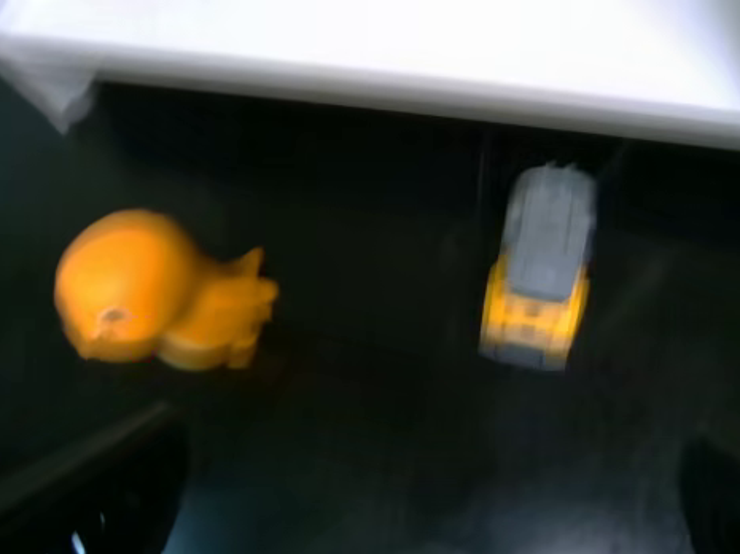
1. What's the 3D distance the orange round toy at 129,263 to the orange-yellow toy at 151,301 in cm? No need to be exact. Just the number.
2
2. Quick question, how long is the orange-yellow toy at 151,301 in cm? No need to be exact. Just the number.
13
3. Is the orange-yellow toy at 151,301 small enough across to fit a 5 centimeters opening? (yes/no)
no
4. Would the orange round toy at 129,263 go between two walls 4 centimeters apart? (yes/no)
no
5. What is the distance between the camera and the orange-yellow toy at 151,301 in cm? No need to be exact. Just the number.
26
